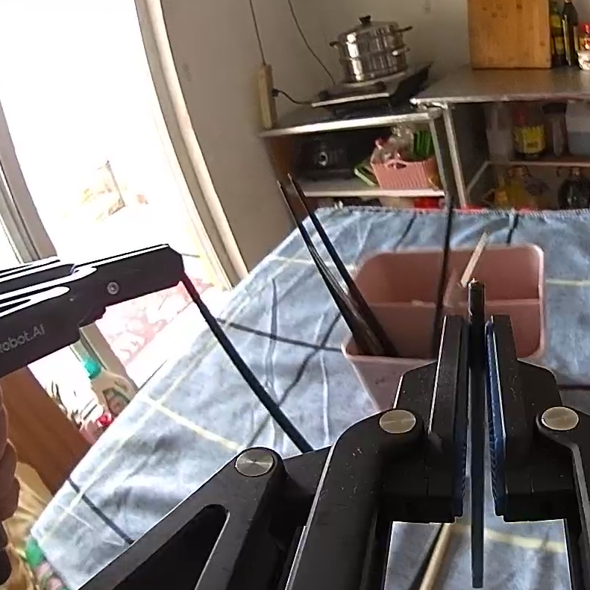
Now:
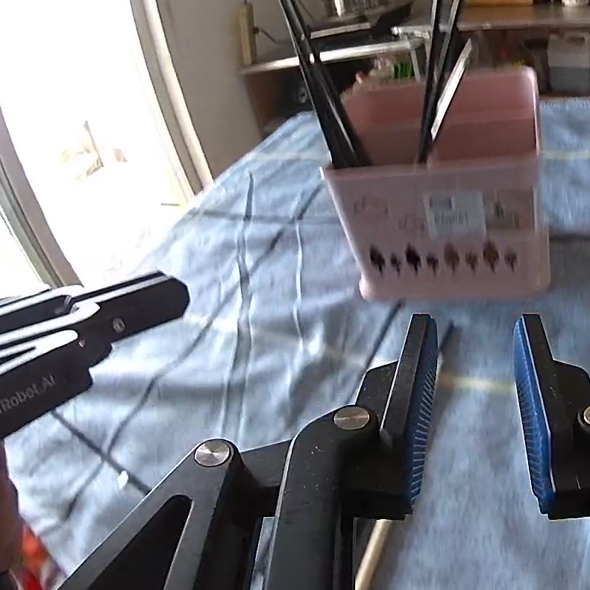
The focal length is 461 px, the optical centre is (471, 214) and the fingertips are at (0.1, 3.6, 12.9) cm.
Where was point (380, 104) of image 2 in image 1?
[394, 276]
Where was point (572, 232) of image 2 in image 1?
[577, 381]
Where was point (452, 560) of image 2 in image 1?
out of view
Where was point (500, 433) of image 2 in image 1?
[499, 576]
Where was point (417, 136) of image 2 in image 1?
[431, 316]
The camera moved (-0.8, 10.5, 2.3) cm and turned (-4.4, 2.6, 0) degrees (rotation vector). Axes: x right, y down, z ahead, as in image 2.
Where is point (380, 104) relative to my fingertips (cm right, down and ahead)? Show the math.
Match in image 1: (394, 276)
Lens distortion: small
Corrected for the turn = (394, 276) rotated by (4.4, -2.6, 0) degrees = (373, 241)
Shift in y = 241 - 104 = 137 px
Pixels from centre = 241 - 214 = 27 px
Depth = (focal length · move down - pixels from centre · move ahead) / shift = (461 · 10.5 - 27 · 2.3) / 137 = (4840.5 - 62.1) / 137 = 4778.4 / 137 = 34.9 cm
Right of the camera ≈ -7.2 cm
Down from the camera ≈ -8.6 cm
Offset = (right, down, depth) - fingertips = (-7.2, -8.6, 34.9) - (0.1, 3.6, 12.9) = (-7.3, -12.2, 22.0) cm
Between the fingers? no
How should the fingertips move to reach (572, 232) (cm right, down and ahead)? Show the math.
Match in image 1: (577, 381)
Lens distortion: too large to triangulate
Estimated depth ≈ 38.2 cm
Right of the camera = (x - centre x) · depth / focal length = (572 - 471) · 38.2 / 461 = 8.4 cm
Down from the camera = (y - centre y) · depth / focal length = (232 - 214) · 38.2 / 461 = 1.5 cm
Offset = (right, down, depth) - fingertips = (8.4, 1.5, 38.2) - (0.1, 3.6, 12.9) = (8.3, -2.1, 25.3) cm
Between the fingers? no
